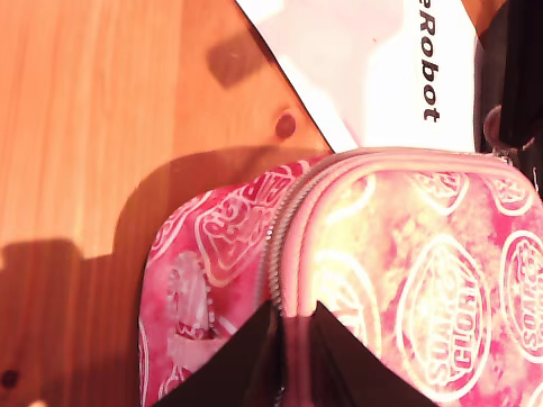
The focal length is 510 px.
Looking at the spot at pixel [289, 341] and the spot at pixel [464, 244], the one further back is the spot at pixel [464, 244].
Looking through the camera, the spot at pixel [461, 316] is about 170mm away.
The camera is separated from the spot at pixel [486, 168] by 200mm.
